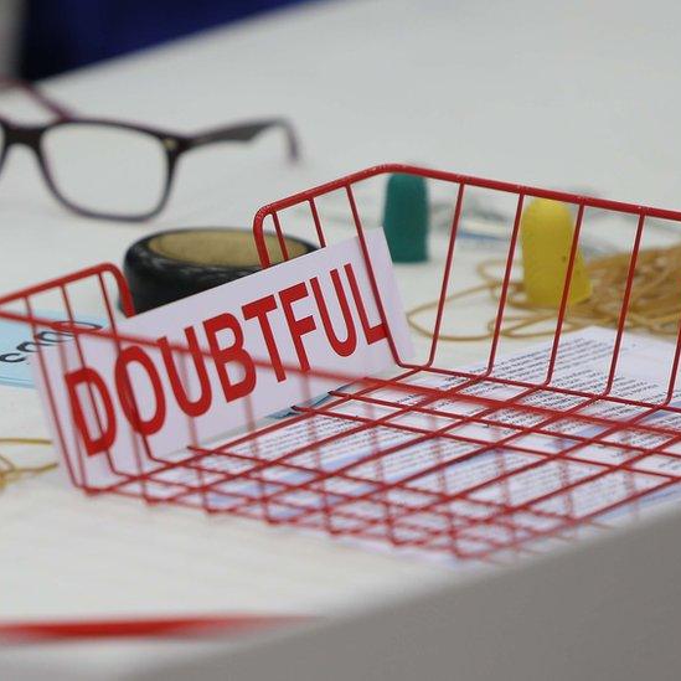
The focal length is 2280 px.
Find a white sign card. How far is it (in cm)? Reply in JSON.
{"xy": [225, 360], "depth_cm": 69.1}
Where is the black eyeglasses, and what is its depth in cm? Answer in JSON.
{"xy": [62, 148], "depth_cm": 107.8}
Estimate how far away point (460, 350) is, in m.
0.78
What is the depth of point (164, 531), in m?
0.65
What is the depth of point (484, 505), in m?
0.65
